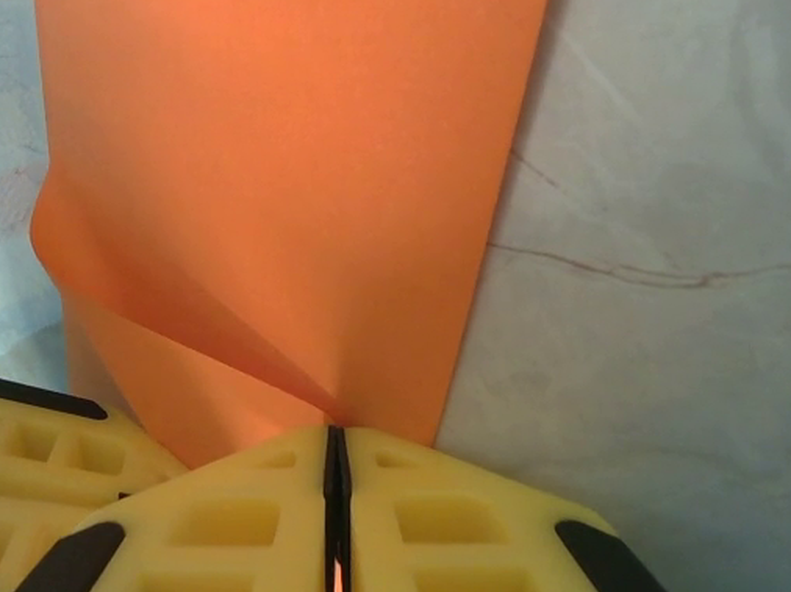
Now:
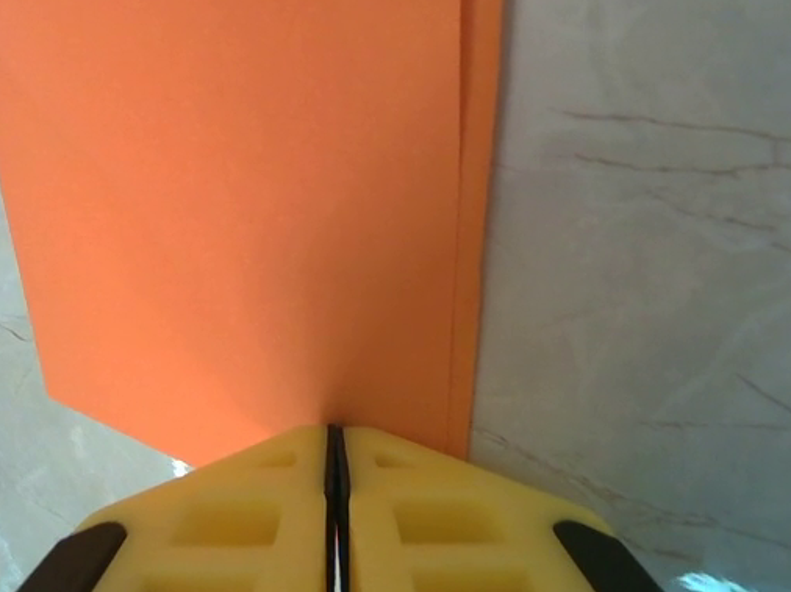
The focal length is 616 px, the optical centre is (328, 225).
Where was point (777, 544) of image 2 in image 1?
out of view
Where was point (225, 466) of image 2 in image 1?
on the gripper
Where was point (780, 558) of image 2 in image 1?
out of view
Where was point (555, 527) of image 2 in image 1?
on the gripper
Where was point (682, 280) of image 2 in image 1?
out of view
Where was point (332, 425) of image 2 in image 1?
on the gripper
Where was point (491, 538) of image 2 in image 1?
on the gripper
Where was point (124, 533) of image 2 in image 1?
on the gripper
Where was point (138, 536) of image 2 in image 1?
on the gripper
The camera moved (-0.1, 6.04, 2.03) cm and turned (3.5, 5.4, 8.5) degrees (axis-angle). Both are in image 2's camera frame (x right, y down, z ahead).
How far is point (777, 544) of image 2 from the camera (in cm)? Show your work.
Match in image 1: out of view, so can't triangulate
Depth ≈ 6.4 cm
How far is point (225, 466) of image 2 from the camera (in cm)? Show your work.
Match in image 1: it moves with the camera, so can't triangulate
Depth ≈ 7.5 cm
